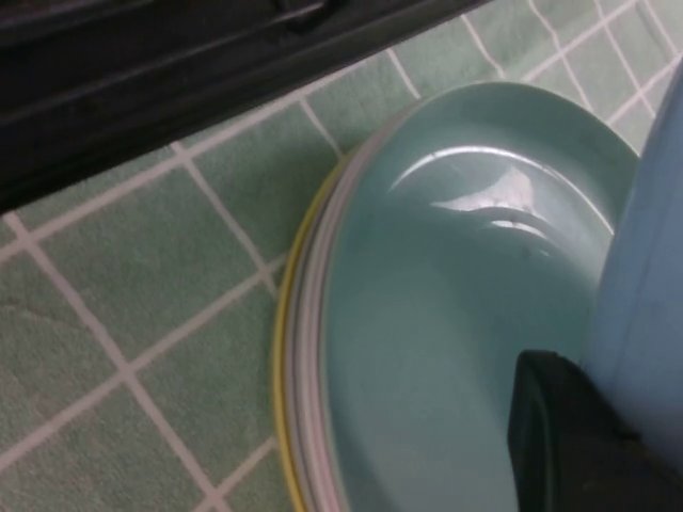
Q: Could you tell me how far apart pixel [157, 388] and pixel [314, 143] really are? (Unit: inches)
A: Approximately 3.8 in
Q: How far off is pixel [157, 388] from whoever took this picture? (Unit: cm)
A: Approximately 17.3 cm
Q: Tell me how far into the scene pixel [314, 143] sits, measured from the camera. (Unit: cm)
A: Approximately 21.8 cm
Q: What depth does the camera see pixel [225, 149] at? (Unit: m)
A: Approximately 0.201 m
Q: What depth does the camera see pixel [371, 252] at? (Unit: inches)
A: Approximately 8.2 in
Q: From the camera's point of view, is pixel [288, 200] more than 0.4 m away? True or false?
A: False
